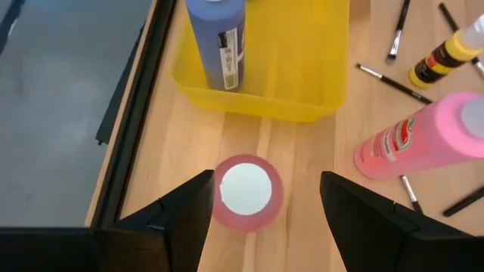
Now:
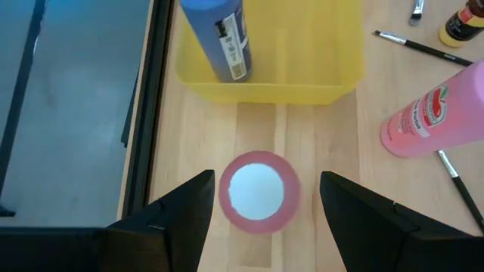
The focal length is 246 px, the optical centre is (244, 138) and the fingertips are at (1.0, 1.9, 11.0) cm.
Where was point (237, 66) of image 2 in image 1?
[231, 76]
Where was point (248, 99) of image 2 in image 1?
[236, 109]
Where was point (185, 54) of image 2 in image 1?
[182, 58]
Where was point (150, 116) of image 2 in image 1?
[138, 115]
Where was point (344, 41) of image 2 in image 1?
[329, 68]
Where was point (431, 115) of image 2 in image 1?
[399, 142]
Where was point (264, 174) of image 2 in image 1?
[254, 173]
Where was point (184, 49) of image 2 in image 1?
[182, 54]
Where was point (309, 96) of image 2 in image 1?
[294, 113]
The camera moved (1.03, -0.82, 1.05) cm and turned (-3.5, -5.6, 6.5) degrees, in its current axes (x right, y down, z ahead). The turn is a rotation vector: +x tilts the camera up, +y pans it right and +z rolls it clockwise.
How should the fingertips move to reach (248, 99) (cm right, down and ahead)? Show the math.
Match in image 1: (236, 109)
Lens distortion: small
Without the rotation = (236, 109) rotated by (3.5, 5.6, -6.5) degrees = (256, 93)
Shift in x = 256 − 248 = 8 px, too small to triangulate
Estimated depth ≈ 28.4 cm
Right of the camera = (x − centre x) × depth / focal length = (248 − 244) × 28.4 / 246 = 0.5 cm
Down from the camera = (y − centre y) × depth / focal length = (99 − 138) × 28.4 / 246 = -4.5 cm
Offset = (right, down, depth) − fingertips = (0.5, -4.5, 28.4) − (1.0, 1.9, 11.0) = (-0.5, -6.4, 17.4) cm
Is that point where the fingertips would close? no
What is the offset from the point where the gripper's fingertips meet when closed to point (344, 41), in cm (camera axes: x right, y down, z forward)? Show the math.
Match in image 1: (329, 68)
Lens distortion: small
Without the rotation = (329, 68) rotated by (3.5, 5.6, -6.5) degrees = (349, 37)
Shift in x = 349 − 344 = 5 px, too small to triangulate
Estimated depth ≈ 28.8 cm
Right of the camera ≈ 11.9 cm
Down from the camera ≈ -11.5 cm
Offset = (right, down, depth) − fingertips = (11.9, -11.5, 28.8) − (1.0, 1.9, 11.0) = (10.9, -13.4, 17.8) cm
Is that point where the fingertips would close? no
